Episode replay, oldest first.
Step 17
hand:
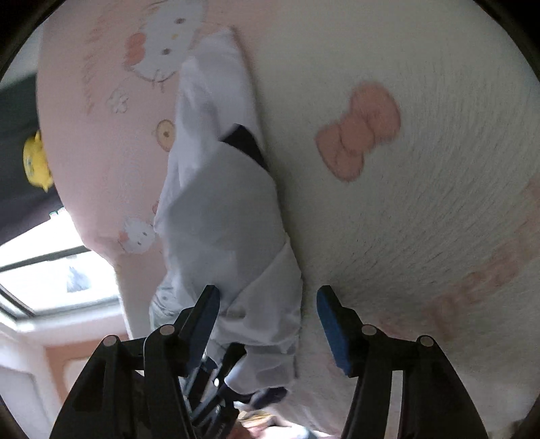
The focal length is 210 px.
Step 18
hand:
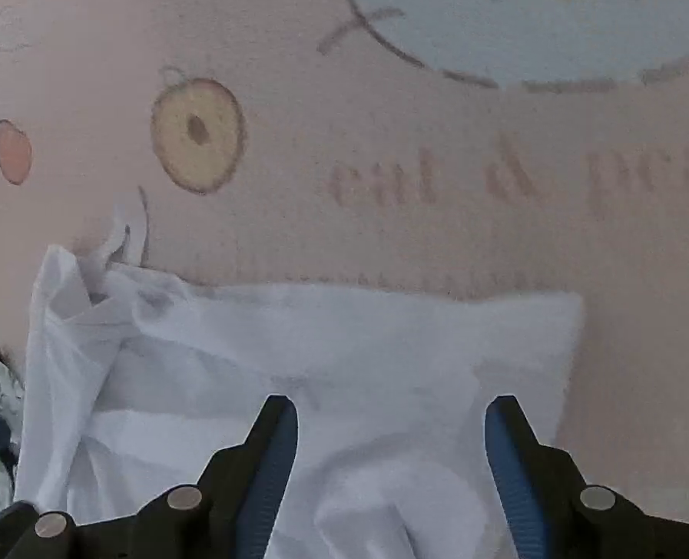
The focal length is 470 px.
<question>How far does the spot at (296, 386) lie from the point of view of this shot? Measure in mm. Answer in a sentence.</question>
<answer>The distance between the lens and the spot at (296, 386) is 228 mm.</answer>
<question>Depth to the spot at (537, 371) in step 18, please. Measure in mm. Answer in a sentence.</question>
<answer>By my estimate, the spot at (537, 371) in step 18 is 192 mm from the camera.</answer>
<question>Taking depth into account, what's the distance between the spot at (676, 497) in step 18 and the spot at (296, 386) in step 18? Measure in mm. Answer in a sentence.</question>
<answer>The distance separating the spot at (676, 497) in step 18 and the spot at (296, 386) in step 18 is roughly 193 mm.</answer>
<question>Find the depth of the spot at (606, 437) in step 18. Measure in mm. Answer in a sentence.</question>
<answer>The depth of the spot at (606, 437) in step 18 is 184 mm.</answer>
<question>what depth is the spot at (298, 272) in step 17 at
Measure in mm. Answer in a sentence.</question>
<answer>The depth of the spot at (298, 272) in step 17 is 145 mm.</answer>
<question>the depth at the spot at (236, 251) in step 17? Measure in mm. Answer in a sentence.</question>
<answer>The distance between the lens and the spot at (236, 251) in step 17 is 121 mm.</answer>
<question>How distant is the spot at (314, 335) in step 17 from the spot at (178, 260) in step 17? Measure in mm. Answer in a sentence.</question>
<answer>The distance separating the spot at (178, 260) in step 17 and the spot at (314, 335) in step 17 is roughly 120 mm.</answer>
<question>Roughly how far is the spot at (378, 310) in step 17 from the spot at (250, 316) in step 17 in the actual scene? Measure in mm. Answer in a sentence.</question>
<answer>distance from the spot at (378, 310) in step 17 to the spot at (250, 316) in step 17 is roughly 79 mm</answer>
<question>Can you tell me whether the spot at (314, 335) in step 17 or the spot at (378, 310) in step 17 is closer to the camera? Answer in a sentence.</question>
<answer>In the comparison between the spot at (314, 335) in step 17 and the spot at (378, 310) in step 17, the closer to the camera is the spot at (378, 310) in step 17.</answer>
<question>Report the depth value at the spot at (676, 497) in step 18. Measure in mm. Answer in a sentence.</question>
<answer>Along the camera's viewing axis, the spot at (676, 497) in step 18 is 163 mm out.</answer>
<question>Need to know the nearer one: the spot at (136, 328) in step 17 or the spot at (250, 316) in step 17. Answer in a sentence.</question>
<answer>Between the spot at (136, 328) in step 17 and the spot at (250, 316) in step 17, the one more in the foreground is the spot at (250, 316) in step 17.</answer>
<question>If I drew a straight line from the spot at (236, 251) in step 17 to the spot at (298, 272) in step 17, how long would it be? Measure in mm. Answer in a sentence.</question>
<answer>The spot at (236, 251) in step 17 and the spot at (298, 272) in step 17 sit about 50 mm from each other.</answer>
